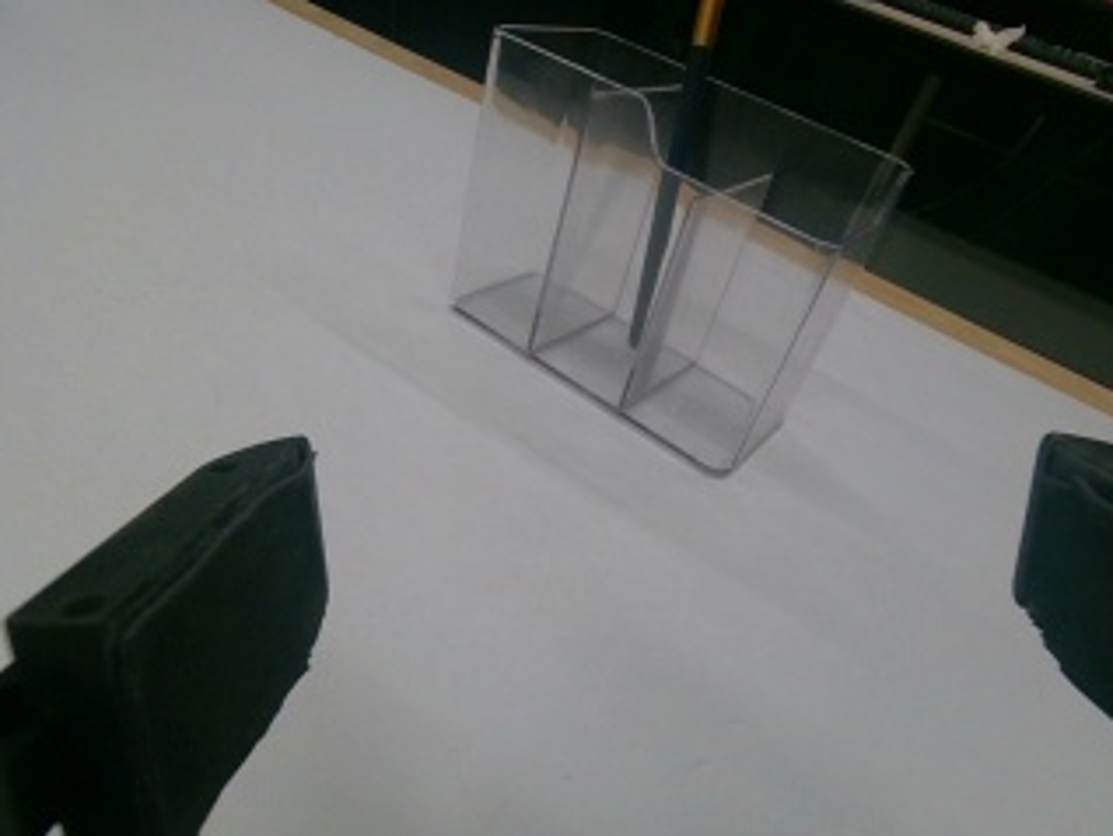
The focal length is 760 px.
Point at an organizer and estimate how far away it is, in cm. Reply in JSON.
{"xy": [691, 351], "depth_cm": 23.9}
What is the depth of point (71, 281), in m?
0.24
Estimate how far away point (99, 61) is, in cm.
39.6
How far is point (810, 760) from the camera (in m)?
0.18
